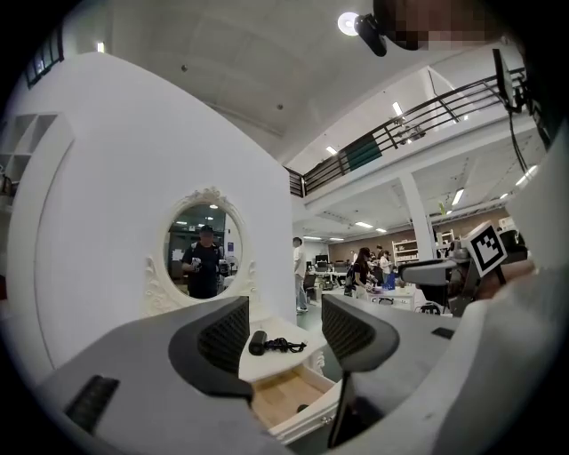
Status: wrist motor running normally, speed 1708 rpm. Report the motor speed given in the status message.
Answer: 1708 rpm
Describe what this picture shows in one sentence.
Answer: A gripper reaches toward a white vanity table with an ornate oval mirror, an open drawer and a black object on top, while people stand and work in a large open room behind it.
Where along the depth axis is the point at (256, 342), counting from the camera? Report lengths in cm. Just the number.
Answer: 45
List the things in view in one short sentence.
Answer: There is an oval mirror, a white table with an open drawer, a black object, a white wall, a railed balcony, ceiling lights, a black-and-white marker and several people.
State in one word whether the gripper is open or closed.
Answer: Open
